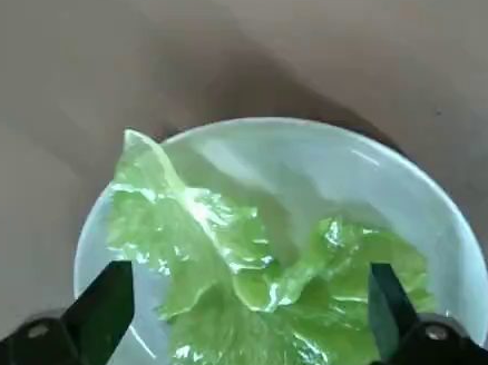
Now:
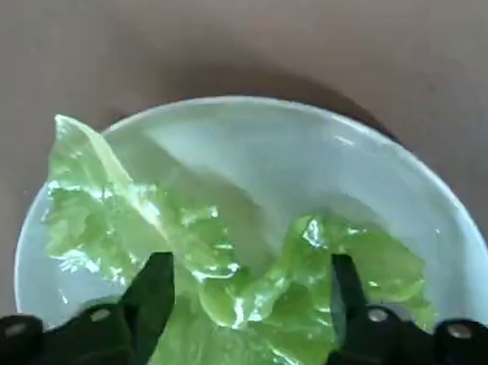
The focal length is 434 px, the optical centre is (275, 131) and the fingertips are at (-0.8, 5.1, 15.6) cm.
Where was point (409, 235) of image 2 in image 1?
[413, 236]
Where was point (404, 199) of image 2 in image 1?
[411, 206]
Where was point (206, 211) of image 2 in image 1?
[248, 212]
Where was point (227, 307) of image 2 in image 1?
[261, 292]
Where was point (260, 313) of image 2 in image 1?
[290, 298]
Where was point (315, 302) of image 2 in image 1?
[333, 292]
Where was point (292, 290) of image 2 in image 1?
[313, 282]
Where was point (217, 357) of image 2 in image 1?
[245, 340]
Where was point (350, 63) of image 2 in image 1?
[366, 90]
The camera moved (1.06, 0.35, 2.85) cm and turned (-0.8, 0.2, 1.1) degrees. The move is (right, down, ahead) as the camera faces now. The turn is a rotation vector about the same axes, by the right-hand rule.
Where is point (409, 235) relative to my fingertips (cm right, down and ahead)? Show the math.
In image 1: (413, 236)
Lens distortion: small
With the camera's turn undone = (413, 236) rotated by (0.8, -0.2, -1.1) degrees = (413, 227)
Shift in y = 227 - 235 = -8 px, too small to triangulate
Depth ≈ 15.4 cm
Right of the camera = (x - centre x) * depth / focal length = (409 - 275) * 15.4 / 434 = 4.8 cm
Down from the camera = (y - centre y) * depth / focal length = (235 - 131) * 15.4 / 434 = 3.7 cm
From the fingertips = (right, down, depth) - fingertips = (4.8, 3.7, 15.4) - (-0.8, 5.1, 15.6) = (5.6, -1.4, -0.2) cm
Would closing now pinch that exact spot? no
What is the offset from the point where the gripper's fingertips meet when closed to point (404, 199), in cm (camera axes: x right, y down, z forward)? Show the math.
In image 1: (411, 206)
Lens distortion: small
With the camera's turn undone = (411, 206) rotated by (0.8, -0.2, -1.1) degrees = (410, 197)
Shift in x = 410 - 404 = 6 px, too small to triangulate
Depth ≈ 14.9 cm
Right of the camera = (x - centre x) * depth / focal length = (404 - 275) * 14.9 / 434 = 4.4 cm
Down from the camera = (y - centre y) * depth / focal length = (199 - 131) * 14.9 / 434 = 2.3 cm
From the fingertips = (right, down, depth) - fingertips = (4.4, 2.3, 14.9) - (-0.8, 5.1, 15.6) = (5.2, -2.8, -0.7) cm
Would closing now pinch that exact spot? no
